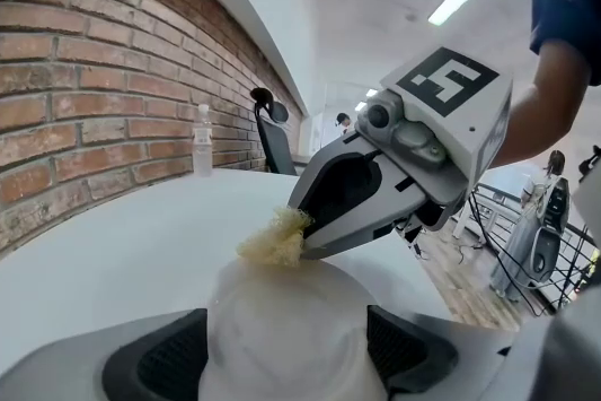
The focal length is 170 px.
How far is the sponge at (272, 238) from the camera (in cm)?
13.4
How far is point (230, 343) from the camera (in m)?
0.097
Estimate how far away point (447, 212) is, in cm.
11.3
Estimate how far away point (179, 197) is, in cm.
34.0
